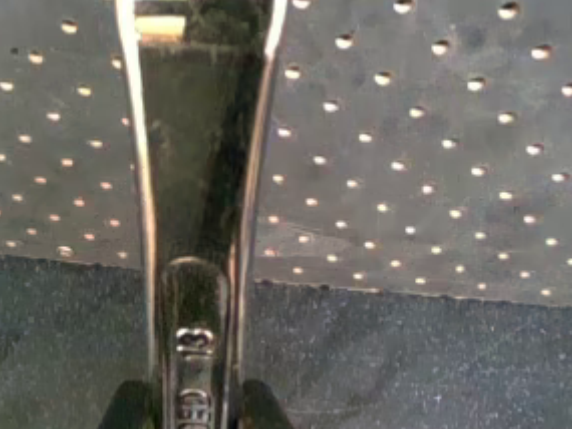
The distance of the pegboard at x=512, y=85 from the spot at x=9, y=269 is about 22.8 centimetres.
Checking the spot at x=103, y=221 against the pegboard at x=512, y=85, the farther from the camera turns out to be the spot at x=103, y=221.
The straight-line distance between the spot at x=79, y=215 and the spot at x=123, y=419 is 19.5 centimetres.
The image puts the spot at x=123, y=419 at a depth of 8.3 centimetres.
The spot at x=9, y=269 is farther from the camera than the spot at x=81, y=149 by 6.8 centimetres.
From the camera's viewpoint, the closer of the spot at x=79, y=215 and the spot at x=340, y=299 is the spot at x=79, y=215.
A string stretched from the spot at x=103, y=61 to the spot at x=103, y=221 would measure 9.5 centimetres.
